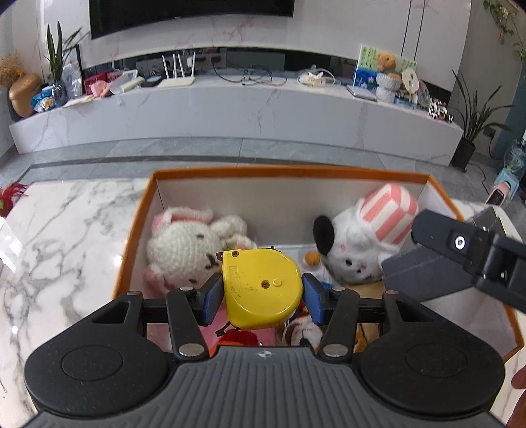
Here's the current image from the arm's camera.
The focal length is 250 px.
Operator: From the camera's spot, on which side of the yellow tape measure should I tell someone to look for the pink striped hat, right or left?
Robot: Right
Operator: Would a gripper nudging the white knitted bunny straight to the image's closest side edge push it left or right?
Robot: Left
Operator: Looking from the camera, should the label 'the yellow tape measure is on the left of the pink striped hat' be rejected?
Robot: No
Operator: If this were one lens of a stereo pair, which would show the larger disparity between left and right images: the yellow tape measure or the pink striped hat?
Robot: The yellow tape measure
